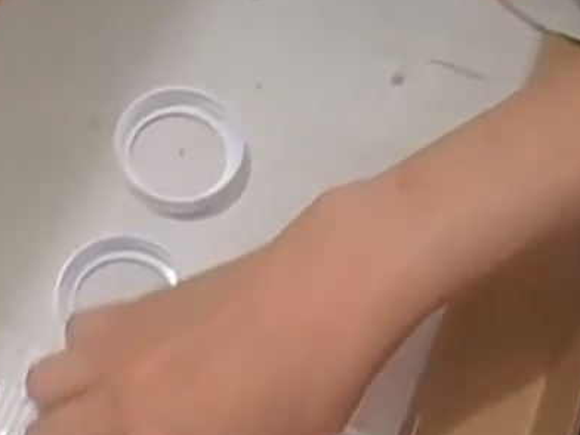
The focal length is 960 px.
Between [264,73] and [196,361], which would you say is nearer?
[196,361]

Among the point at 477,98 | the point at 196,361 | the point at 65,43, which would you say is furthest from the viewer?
the point at 477,98

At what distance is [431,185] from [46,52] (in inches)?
7.49

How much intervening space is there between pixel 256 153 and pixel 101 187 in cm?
7.0

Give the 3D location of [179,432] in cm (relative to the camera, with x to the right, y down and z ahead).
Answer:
(-3.3, 6.4, 28.4)

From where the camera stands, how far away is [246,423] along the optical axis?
11.30 inches

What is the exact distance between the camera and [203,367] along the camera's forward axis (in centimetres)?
28.7

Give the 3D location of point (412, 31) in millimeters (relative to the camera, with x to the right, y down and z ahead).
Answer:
(56, -86, 459)

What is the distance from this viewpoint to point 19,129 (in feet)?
1.268

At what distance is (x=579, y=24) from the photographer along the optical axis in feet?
1.491

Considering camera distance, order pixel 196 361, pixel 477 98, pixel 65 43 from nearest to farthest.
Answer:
pixel 196 361 → pixel 65 43 → pixel 477 98

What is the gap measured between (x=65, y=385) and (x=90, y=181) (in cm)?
10.5

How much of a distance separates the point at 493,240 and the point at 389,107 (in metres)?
0.163

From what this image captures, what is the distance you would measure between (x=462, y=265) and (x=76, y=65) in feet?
0.658

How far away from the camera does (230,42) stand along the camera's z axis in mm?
438

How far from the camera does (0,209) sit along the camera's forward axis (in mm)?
386

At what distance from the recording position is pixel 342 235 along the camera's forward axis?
291mm

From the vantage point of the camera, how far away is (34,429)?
32.2 centimetres

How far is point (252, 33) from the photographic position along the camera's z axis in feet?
1.457

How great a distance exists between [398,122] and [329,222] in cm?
15.5

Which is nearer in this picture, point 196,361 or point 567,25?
point 196,361

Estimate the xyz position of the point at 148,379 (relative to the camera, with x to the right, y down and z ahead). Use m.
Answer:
(-0.043, 0.050, 0.293)

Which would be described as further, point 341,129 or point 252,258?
point 341,129
